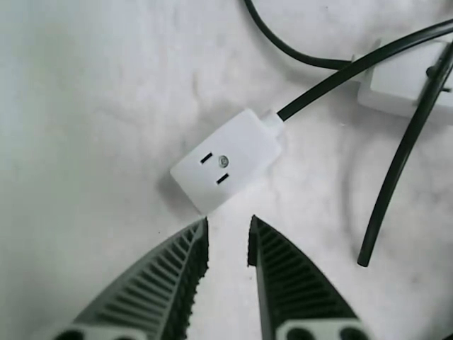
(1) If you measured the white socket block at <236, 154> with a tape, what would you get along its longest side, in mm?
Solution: It comes to about 47 mm.
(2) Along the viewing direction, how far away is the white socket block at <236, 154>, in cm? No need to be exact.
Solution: Looks like 13 cm.
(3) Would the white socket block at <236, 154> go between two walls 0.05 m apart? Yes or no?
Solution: yes
